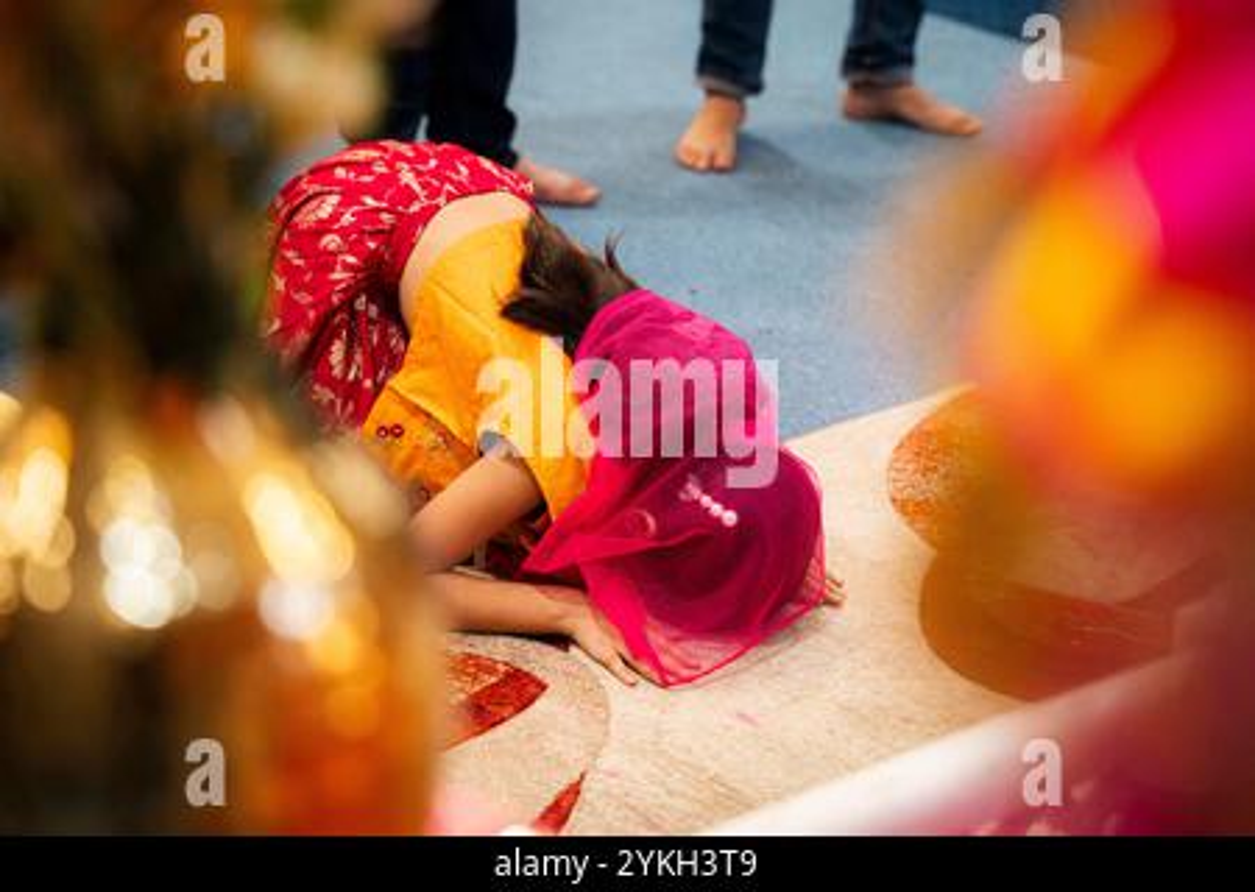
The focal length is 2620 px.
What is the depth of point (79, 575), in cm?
200.9
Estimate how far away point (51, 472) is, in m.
2.024
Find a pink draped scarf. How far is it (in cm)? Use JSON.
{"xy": [687, 503], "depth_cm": 353.5}
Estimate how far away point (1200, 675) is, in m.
2.111
